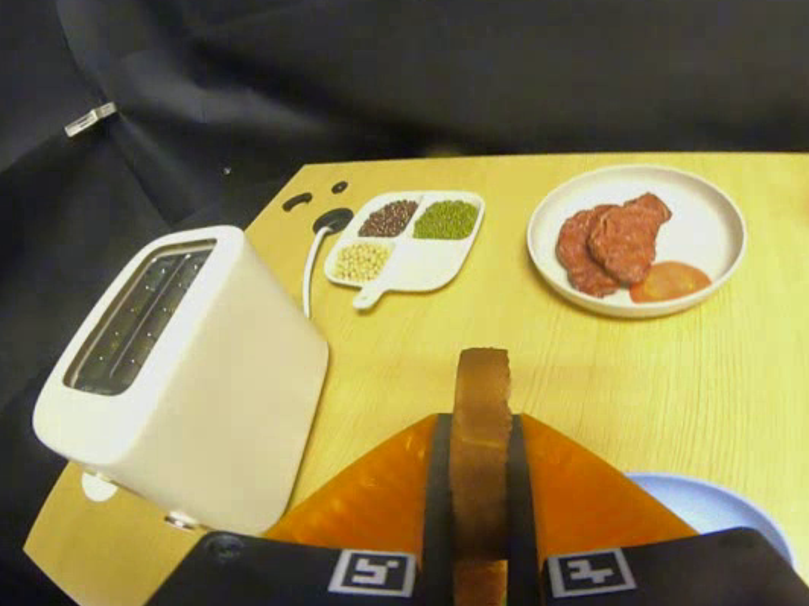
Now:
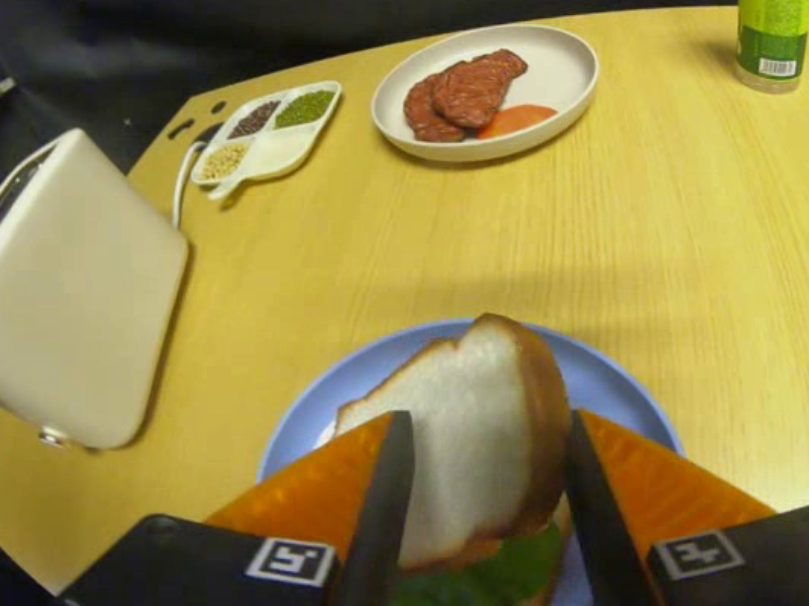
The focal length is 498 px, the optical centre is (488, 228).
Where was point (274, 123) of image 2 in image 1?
[414, 230]
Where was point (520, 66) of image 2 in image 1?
[666, 214]
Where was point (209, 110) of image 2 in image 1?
[328, 187]
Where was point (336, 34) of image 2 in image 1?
[470, 130]
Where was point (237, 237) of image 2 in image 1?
[381, 350]
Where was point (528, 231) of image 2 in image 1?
[677, 389]
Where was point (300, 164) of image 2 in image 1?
[446, 284]
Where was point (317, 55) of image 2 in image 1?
[444, 147]
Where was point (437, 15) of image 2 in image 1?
[574, 129]
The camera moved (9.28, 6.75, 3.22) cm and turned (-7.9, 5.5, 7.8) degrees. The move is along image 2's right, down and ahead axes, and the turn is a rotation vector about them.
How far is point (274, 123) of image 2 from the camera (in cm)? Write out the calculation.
Match in image 1: (414, 230)
Lens distortion: too large to triangulate
Depth ≈ 47.9 cm
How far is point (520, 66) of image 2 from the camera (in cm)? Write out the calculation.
Match in image 1: (666, 214)
Lens distortion: too large to triangulate
Depth ≈ 45.0 cm
